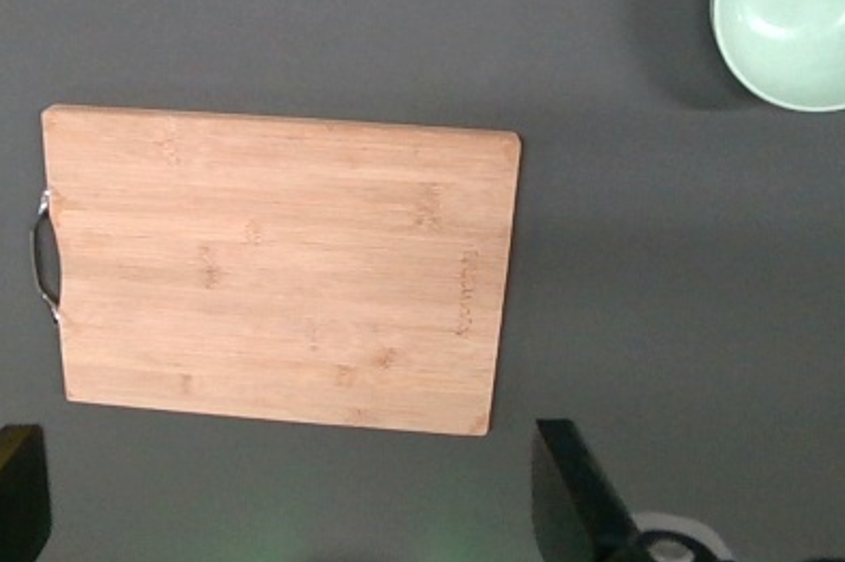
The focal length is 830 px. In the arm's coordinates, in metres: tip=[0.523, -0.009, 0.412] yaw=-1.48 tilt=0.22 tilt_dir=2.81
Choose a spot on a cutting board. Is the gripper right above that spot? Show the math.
Cutting board: pixel (264, 269)
Where the gripper would land: (385, 75)
Offset right in the image ~ -0.088 m
Offset up in the image ~ -0.140 m
Image right, in the arm's axes = (cos(yaw), sin(yaw)) = (cos(-1.48), sin(-1.48)) = (0.091, -0.996)
Image up, in the arm's axes = (-sin(yaw), cos(yaw)) = (0.996, 0.091)
Move = offset right * image right + offset up * image up = -0.088 * (0.091, -0.996) + (-0.140) * (0.996, 0.091) = (-0.147, 0.075) m
Goal = tip + move = (0.523, -0.009) + (-0.147, 0.075) = (0.376, 0.066) m
Distance to move = sqrt((-0.147)**2 + 0.075**2) = 0.165 m
Lined up (within 0.02 m)? 0.165 >= 0.02, so no
